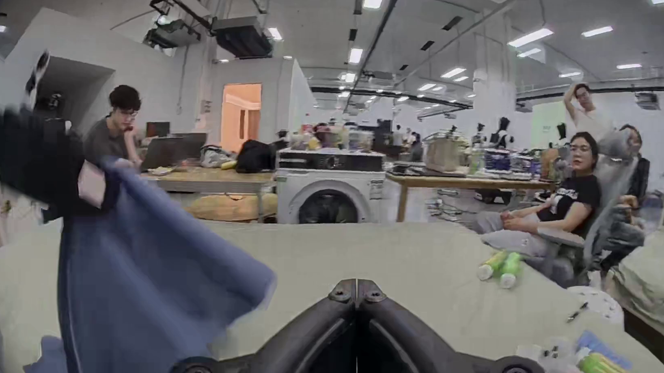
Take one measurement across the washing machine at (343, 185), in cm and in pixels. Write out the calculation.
True span ≈ 60.0 cm
Edges: (277, 185), (383, 185)
Apparent span = 383 − 277 = 106 px
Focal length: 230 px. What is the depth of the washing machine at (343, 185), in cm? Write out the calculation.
Distance from the camera = focal length × true span / apparent span = 230 × 60.0 / 106 = 130.2 cm
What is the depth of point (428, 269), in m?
0.603
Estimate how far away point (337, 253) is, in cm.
70.0
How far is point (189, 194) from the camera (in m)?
1.023
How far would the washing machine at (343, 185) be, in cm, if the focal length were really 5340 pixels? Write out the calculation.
Distance from the camera = focal length × true span / apparent span = 5340 × 60.0 / 106 = 3022.6 cm
